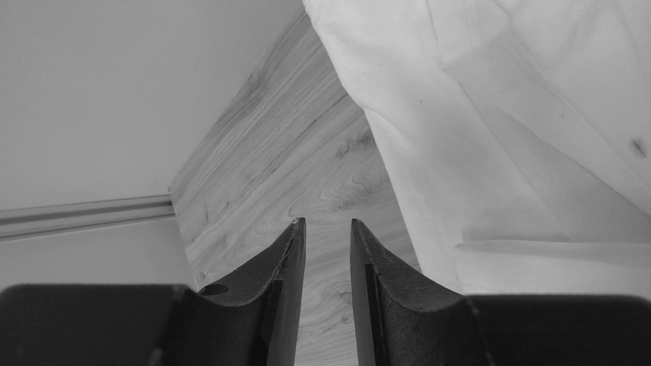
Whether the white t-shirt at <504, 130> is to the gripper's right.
yes
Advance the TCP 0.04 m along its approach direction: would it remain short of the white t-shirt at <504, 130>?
yes
